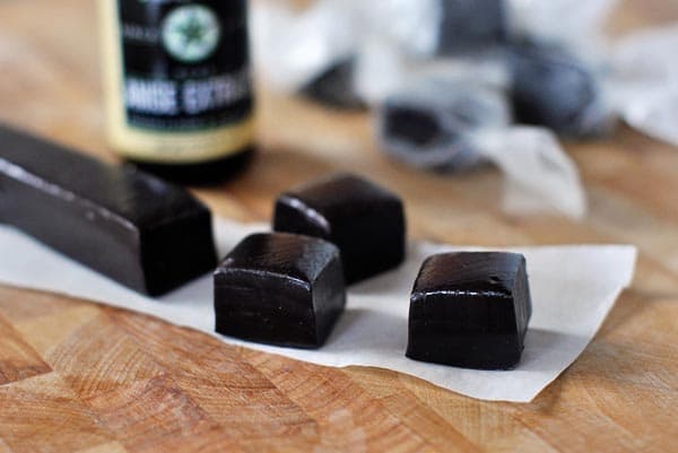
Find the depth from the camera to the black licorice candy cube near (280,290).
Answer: The distance between the lens and the black licorice candy cube near (280,290) is 32.0 cm.
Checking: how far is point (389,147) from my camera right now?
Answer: Point (389,147) sits 41.9 cm from the camera.
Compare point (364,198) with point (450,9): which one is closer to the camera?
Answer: Of point (364,198) and point (450,9), the shallower in depth is point (364,198).
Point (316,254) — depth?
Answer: Judging by eye, point (316,254) is 32.7 cm from the camera.
